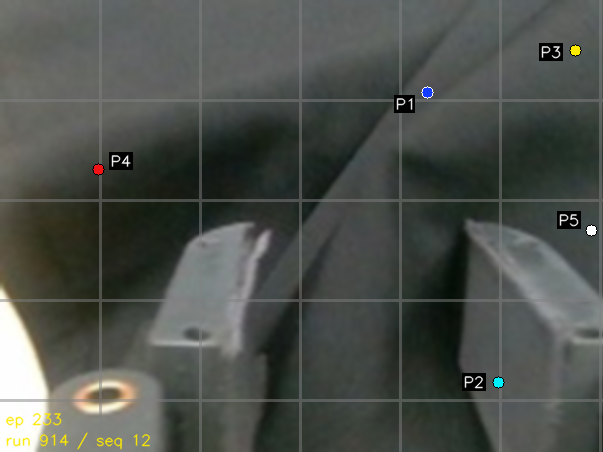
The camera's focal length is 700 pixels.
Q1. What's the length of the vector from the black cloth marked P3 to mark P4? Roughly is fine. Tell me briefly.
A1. It's about 9 cm.

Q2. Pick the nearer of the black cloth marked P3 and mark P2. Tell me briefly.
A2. Mark P2, by the look of it.

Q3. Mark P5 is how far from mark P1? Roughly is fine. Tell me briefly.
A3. About 4 cm apart.

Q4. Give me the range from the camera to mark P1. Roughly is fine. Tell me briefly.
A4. 12 cm.

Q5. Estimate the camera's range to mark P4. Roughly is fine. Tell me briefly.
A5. 13 cm from the camera.

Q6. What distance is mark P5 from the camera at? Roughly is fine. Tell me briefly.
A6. Depth: 12 cm.

